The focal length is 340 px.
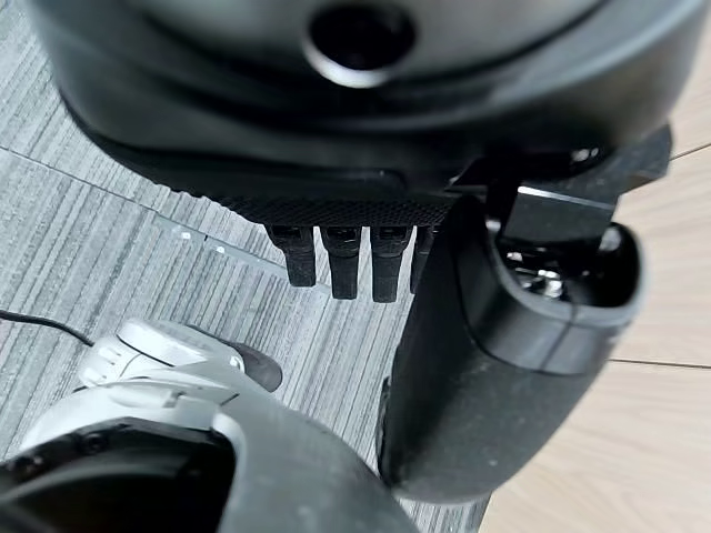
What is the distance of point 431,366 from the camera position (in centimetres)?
6.4

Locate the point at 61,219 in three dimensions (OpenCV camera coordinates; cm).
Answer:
(-45.2, -8.8, 48.8)

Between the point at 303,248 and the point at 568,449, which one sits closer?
the point at 303,248

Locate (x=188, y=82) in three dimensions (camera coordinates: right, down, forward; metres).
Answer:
(-0.025, -0.026, 0.045)

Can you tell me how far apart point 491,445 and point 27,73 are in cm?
75.0

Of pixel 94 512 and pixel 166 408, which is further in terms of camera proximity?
pixel 166 408

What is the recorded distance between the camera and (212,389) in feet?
0.48

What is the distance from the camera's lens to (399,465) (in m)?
0.08

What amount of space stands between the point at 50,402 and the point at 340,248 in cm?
58.9

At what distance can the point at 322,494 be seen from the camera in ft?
0.27

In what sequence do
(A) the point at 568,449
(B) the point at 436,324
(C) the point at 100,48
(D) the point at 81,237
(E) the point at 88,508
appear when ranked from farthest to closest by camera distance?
(A) the point at 568,449
(D) the point at 81,237
(E) the point at 88,508
(B) the point at 436,324
(C) the point at 100,48

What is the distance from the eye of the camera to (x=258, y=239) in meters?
0.59

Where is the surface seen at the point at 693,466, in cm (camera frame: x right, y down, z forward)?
(42.6, 24.7, 43.8)

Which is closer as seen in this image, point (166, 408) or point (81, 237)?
point (166, 408)

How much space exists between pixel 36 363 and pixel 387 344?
54.2 centimetres

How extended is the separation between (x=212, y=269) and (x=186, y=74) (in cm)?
56.9

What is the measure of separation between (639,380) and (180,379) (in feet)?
2.13

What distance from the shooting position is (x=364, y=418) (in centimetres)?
64.5

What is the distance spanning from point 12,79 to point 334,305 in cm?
58.9

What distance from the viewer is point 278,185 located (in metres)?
0.06

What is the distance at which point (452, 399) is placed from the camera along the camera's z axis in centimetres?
6.2

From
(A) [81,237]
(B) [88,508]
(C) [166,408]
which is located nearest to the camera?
(B) [88,508]

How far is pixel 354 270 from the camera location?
16.2 centimetres
